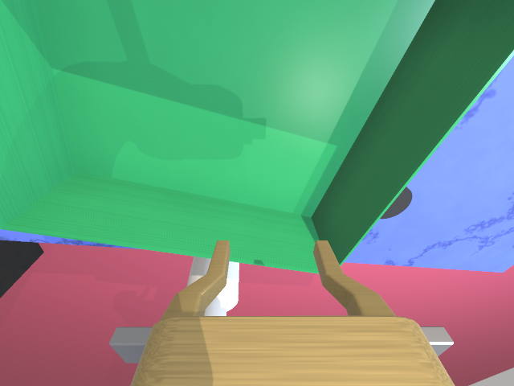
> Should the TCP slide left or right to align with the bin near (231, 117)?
left
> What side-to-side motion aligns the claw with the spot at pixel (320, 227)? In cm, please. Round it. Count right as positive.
7
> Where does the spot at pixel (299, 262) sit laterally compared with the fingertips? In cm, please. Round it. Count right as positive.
3
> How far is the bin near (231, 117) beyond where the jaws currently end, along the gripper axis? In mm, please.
118
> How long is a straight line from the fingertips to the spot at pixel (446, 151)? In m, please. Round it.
0.24
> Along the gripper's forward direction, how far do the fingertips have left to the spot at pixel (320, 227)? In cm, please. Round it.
10
